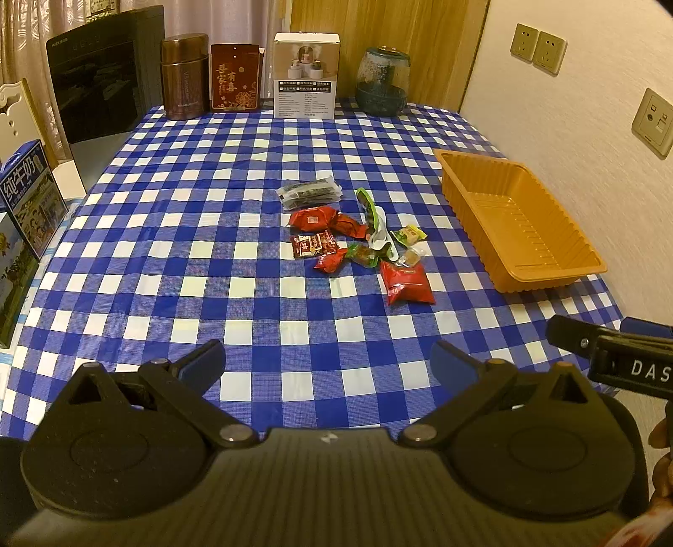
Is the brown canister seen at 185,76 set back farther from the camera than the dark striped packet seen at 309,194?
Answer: yes
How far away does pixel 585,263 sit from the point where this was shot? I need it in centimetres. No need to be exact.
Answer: 36 cm
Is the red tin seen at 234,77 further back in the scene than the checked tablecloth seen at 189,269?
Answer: yes
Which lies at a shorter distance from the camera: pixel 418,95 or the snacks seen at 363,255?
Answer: the snacks seen at 363,255
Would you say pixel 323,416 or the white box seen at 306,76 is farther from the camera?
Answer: the white box seen at 306,76
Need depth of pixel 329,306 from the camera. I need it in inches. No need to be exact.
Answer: 13 in
